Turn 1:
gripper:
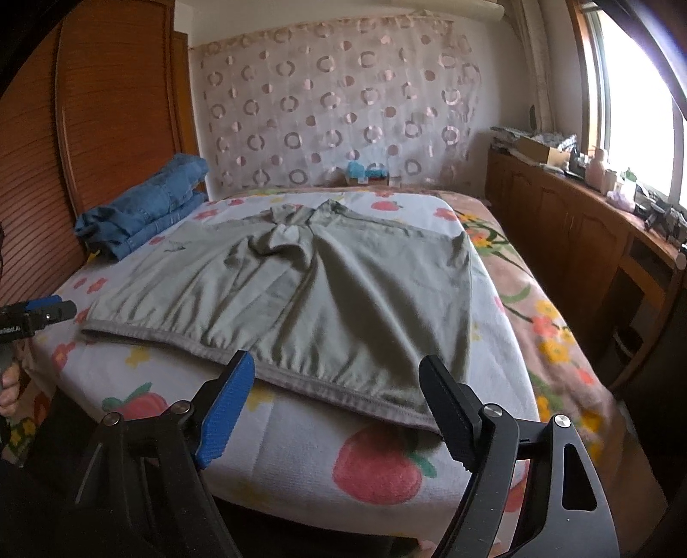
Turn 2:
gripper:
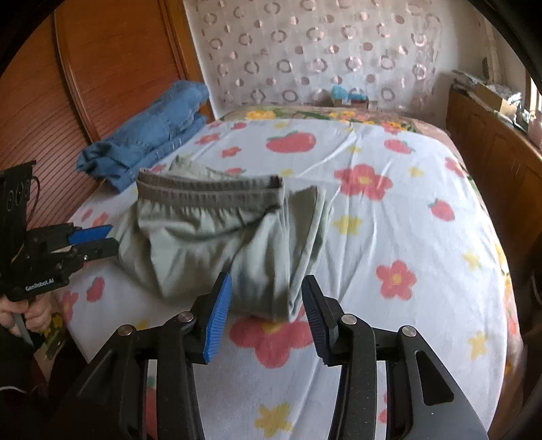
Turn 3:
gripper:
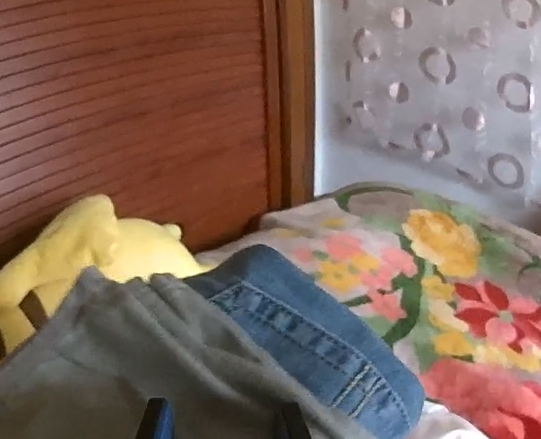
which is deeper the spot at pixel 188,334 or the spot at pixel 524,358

The spot at pixel 524,358

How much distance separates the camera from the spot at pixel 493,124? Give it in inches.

About 60.4in

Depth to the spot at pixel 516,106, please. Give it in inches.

About 56.8in

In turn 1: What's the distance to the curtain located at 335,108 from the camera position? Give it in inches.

About 66.7in

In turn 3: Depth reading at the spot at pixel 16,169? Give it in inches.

About 23.0in

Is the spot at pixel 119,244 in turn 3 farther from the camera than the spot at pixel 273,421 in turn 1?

Yep

